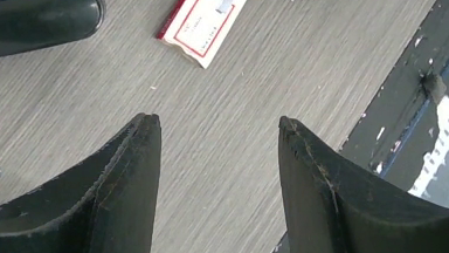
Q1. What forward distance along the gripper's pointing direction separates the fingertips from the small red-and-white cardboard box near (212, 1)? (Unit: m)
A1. around 0.149 meters

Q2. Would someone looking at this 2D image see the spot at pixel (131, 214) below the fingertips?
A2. yes

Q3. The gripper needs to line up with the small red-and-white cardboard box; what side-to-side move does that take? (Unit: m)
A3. left: 0.006 meters

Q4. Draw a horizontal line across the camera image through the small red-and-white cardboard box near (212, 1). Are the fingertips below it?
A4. yes

